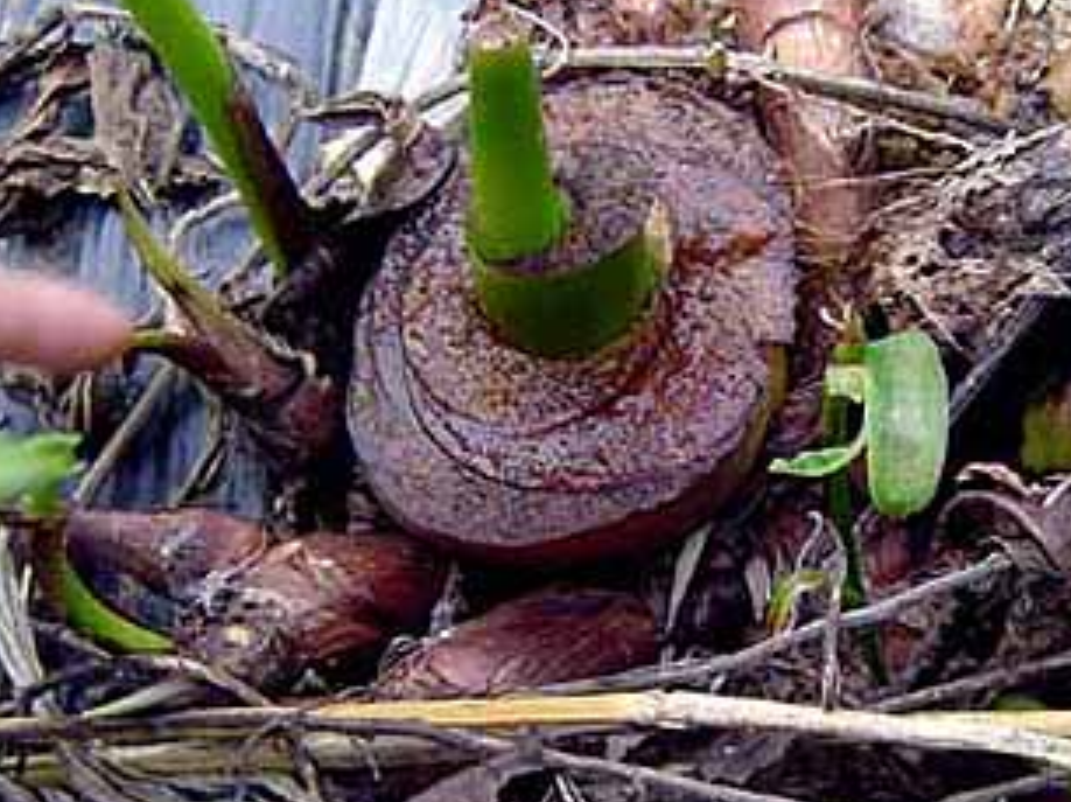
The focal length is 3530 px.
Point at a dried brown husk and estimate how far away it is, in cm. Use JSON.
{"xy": [530, 646], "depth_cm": 68.2}
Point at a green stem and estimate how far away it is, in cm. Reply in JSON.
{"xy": [848, 513], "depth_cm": 65.2}
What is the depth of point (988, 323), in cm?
67.4
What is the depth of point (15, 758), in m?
0.72
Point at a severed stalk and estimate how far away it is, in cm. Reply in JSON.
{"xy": [540, 229], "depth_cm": 63.7}
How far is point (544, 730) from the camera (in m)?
0.66
